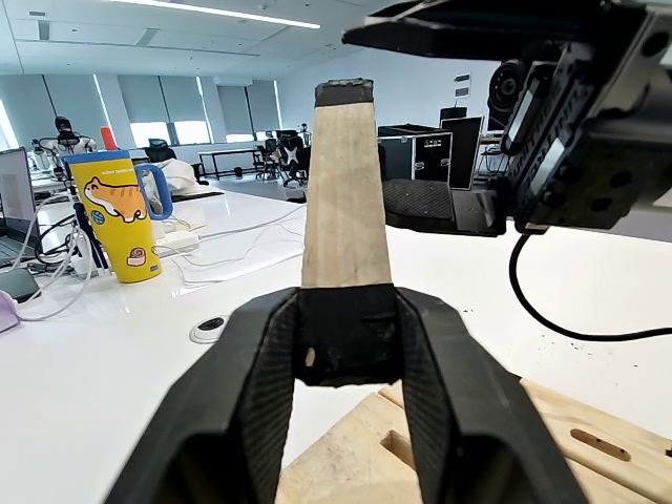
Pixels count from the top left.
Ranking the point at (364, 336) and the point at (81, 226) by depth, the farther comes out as the point at (81, 226).
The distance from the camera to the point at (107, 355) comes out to 13.8 inches.
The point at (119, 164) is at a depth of 19.2 inches.
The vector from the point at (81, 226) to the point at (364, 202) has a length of 23.7 inches.
